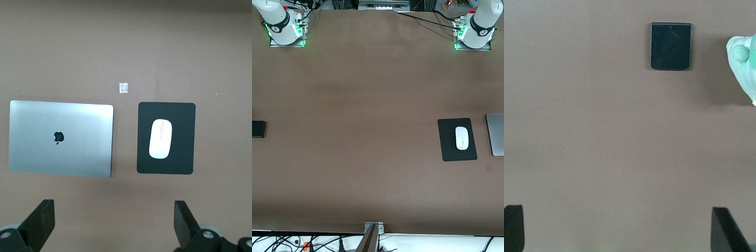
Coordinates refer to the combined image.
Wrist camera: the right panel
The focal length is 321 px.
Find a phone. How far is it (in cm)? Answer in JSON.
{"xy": [670, 46], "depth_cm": 58.9}
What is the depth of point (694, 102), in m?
0.61
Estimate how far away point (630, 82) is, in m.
0.61
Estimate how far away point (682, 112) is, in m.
0.62
